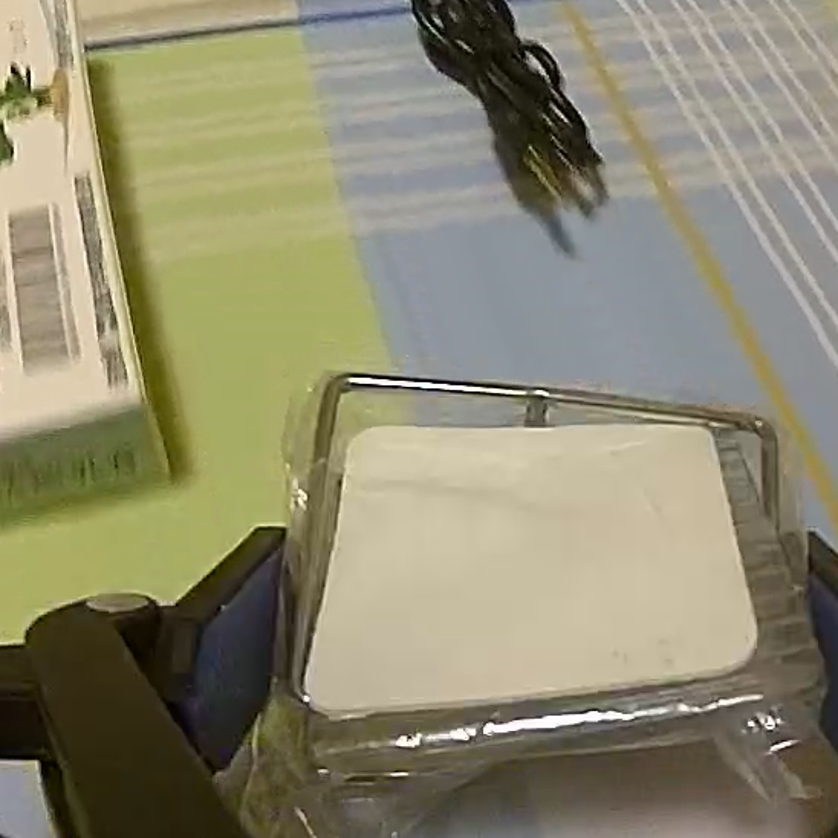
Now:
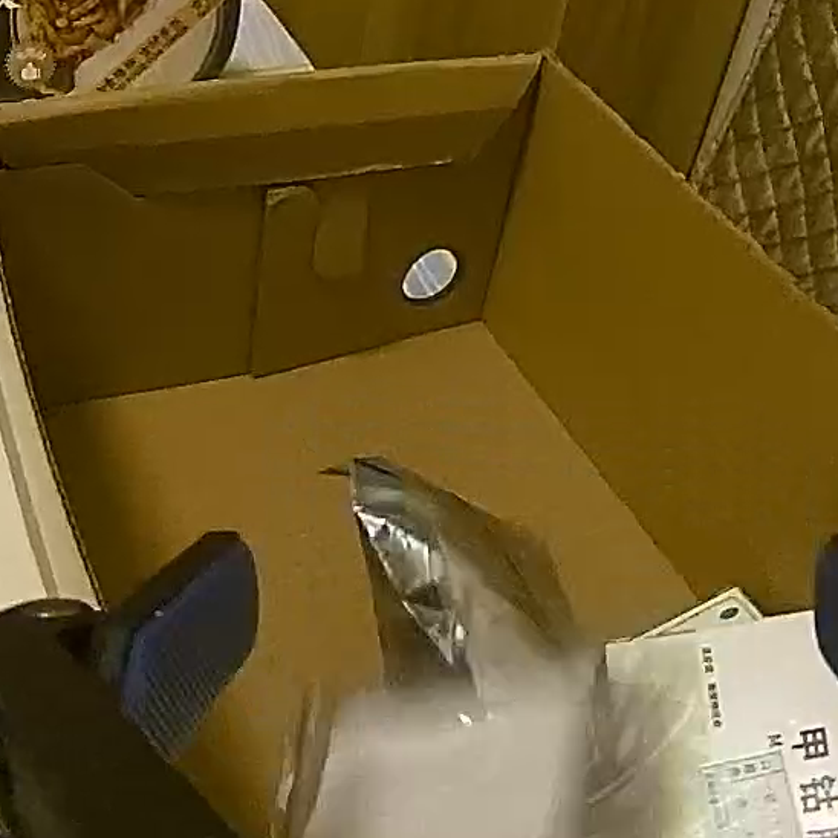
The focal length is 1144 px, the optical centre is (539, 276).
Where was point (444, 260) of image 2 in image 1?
out of view
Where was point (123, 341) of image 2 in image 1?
out of view
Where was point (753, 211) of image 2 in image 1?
out of view
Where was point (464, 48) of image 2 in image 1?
out of view
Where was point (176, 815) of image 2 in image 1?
on the gripper
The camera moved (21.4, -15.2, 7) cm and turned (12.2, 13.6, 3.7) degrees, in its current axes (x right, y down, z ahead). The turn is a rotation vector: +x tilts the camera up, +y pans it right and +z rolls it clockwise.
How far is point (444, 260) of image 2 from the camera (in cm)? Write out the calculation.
In image 1: out of view, so can't triangulate
Depth ≈ 45.6 cm
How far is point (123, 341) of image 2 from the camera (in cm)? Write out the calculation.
In image 1: out of view, so can't triangulate
Depth ≈ 39.1 cm
